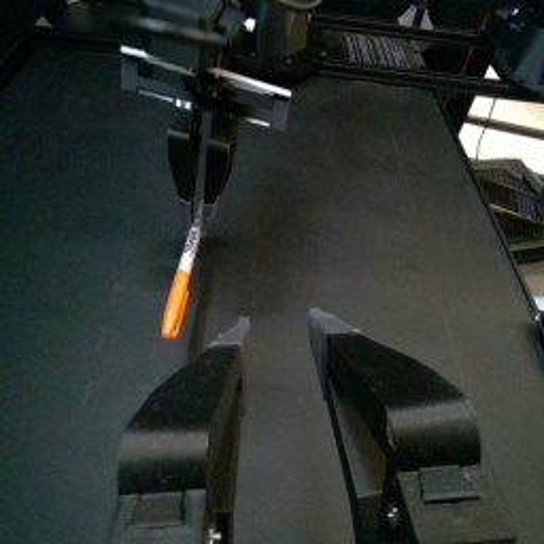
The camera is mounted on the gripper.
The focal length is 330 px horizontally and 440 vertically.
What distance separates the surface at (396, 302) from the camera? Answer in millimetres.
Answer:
approx. 378 mm
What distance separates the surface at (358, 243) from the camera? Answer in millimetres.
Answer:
approx. 418 mm
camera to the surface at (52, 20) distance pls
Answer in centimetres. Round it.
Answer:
approx. 62 cm
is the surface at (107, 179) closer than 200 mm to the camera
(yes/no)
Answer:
no
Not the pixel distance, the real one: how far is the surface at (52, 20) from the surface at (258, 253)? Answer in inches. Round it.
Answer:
approx. 23 in
